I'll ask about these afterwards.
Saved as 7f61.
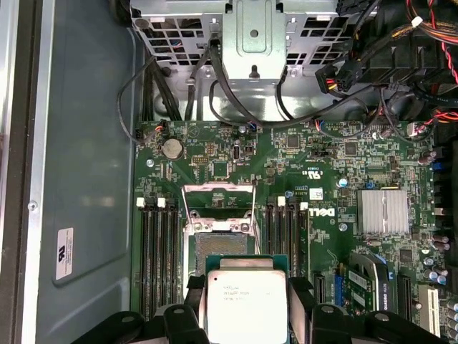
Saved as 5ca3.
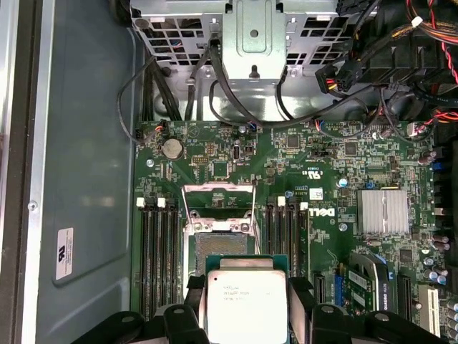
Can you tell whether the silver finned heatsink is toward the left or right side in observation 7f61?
right
